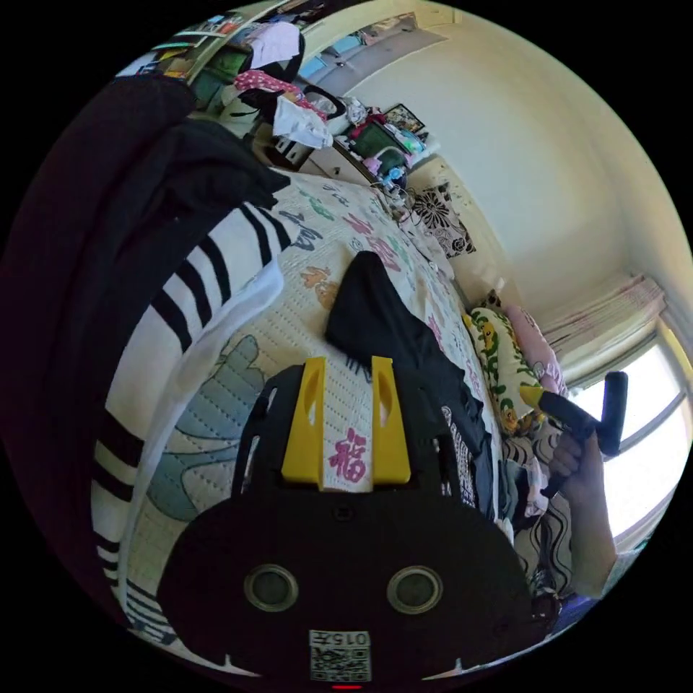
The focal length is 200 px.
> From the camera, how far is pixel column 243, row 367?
15.0 cm
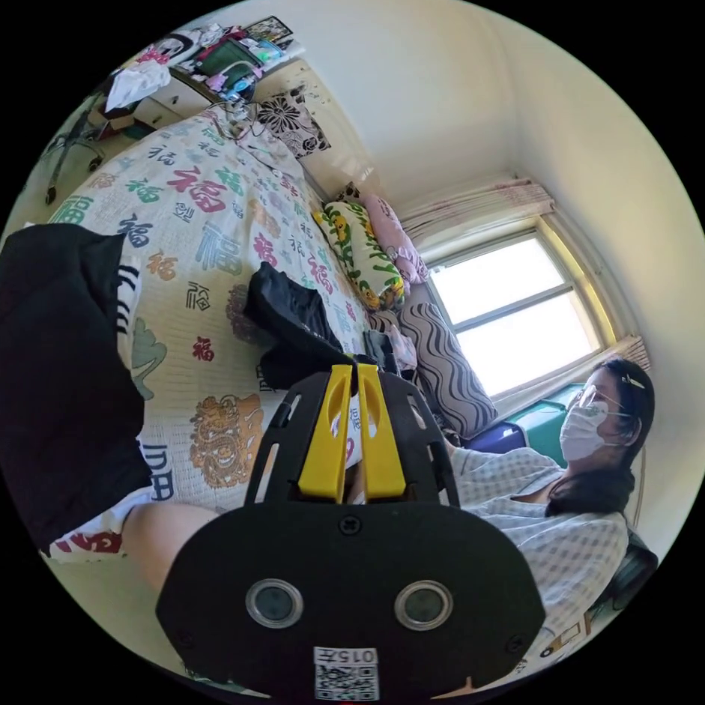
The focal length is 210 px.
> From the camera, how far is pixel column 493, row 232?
184.6 cm
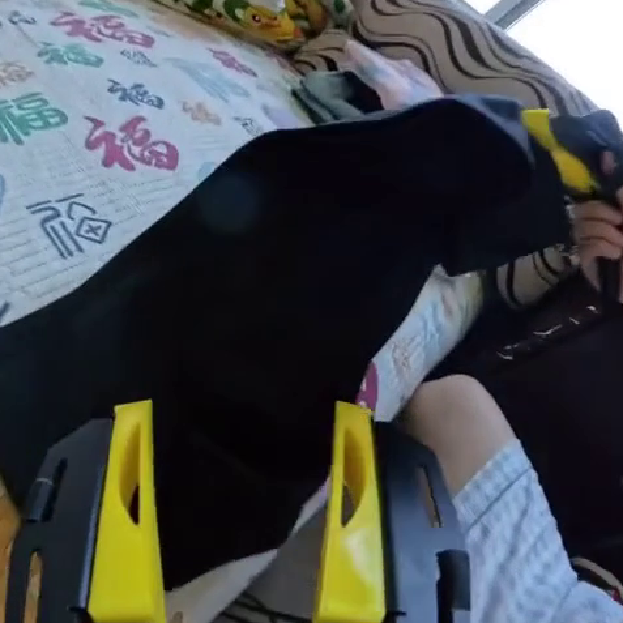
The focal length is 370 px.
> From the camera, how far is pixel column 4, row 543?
14.2 cm
